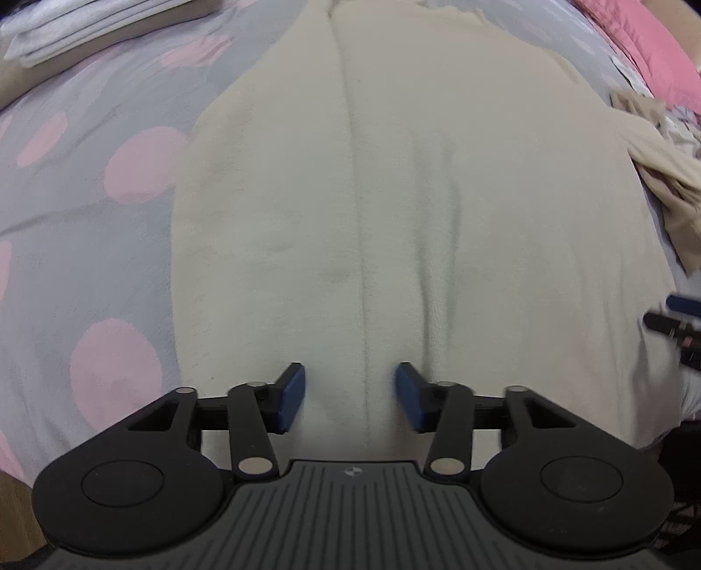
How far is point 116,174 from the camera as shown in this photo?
18.3 cm

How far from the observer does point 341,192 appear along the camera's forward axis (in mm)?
182

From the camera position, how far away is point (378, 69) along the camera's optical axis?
23.5 cm

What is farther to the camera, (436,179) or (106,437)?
(436,179)

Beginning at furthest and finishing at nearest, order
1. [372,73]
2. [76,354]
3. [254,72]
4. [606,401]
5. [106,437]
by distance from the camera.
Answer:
[372,73] → [254,72] → [606,401] → [76,354] → [106,437]

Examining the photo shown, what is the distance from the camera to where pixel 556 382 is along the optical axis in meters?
0.173

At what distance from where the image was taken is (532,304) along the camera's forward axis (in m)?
0.183

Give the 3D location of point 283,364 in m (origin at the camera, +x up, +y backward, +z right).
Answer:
(-0.036, -0.158, -0.035)

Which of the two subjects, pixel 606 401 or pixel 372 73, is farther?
pixel 372 73

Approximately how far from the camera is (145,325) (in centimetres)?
15.9

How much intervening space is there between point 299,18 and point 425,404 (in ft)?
1.129

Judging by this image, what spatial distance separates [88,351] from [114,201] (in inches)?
4.10

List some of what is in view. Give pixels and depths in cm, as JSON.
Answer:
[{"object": "cream knitted sweater", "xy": [438, 211], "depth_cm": 19.0}]

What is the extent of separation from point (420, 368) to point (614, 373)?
0.166 metres

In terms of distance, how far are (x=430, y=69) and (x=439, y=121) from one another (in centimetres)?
8.1

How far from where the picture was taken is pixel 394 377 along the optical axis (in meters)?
0.155

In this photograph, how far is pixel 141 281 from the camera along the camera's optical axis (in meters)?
0.165

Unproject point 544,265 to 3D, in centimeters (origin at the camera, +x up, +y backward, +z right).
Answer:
(1.9, -19.3, 13.0)
